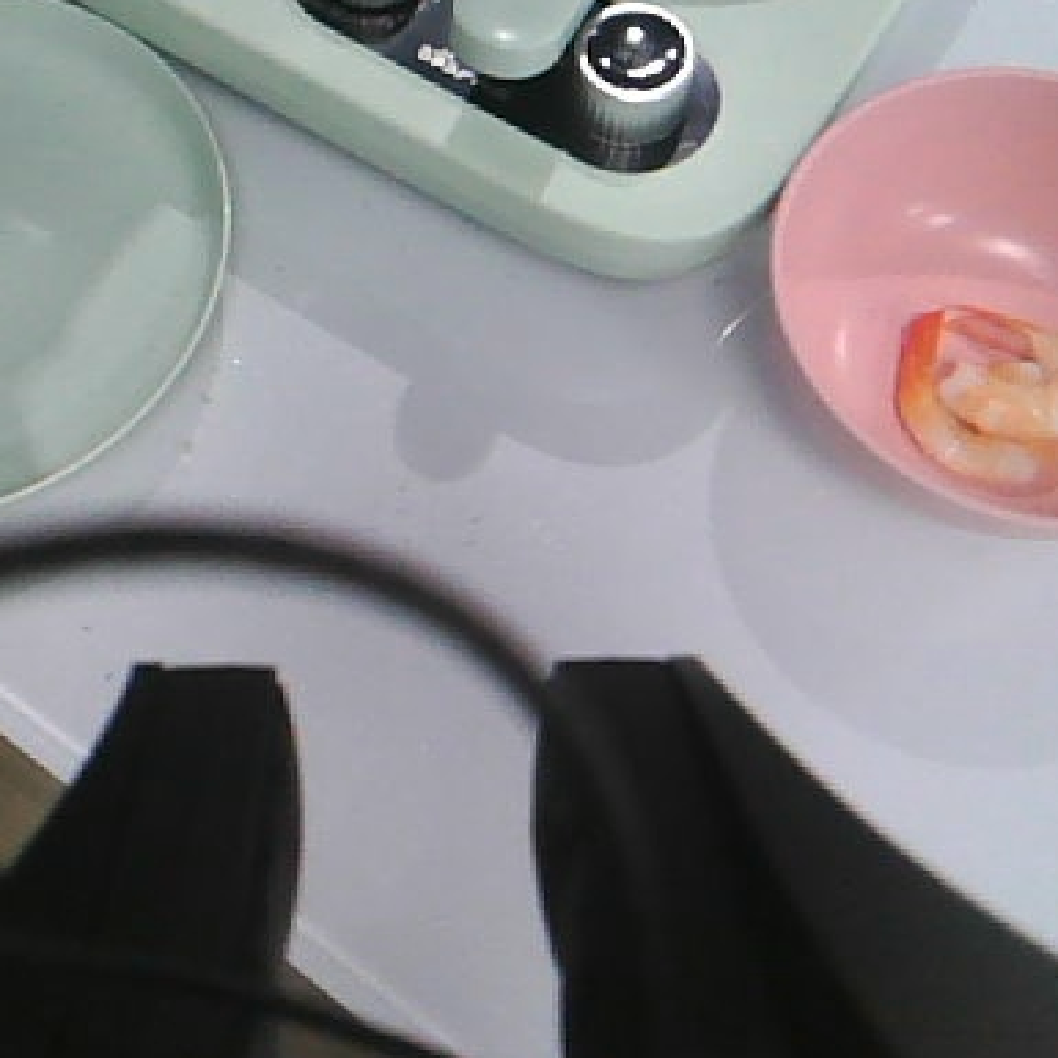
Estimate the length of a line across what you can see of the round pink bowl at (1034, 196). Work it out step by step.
Real span ~ 12.4 cm
Edges: (1023, 72), (1023, 520)
Apparent span = 520 - 72 = 448 px
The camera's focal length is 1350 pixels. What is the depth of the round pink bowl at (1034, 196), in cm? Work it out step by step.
Distance from the camera = focal length * real span / apparent span = 1350 * 12.4 / 448 = 37.4 cm
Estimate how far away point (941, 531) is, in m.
0.389
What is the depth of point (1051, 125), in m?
0.385
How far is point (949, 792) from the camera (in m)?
0.359
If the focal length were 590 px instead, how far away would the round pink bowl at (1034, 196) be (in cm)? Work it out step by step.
Distance from the camera = focal length * real span / apparent span = 590 * 12.4 / 448 = 16.3 cm
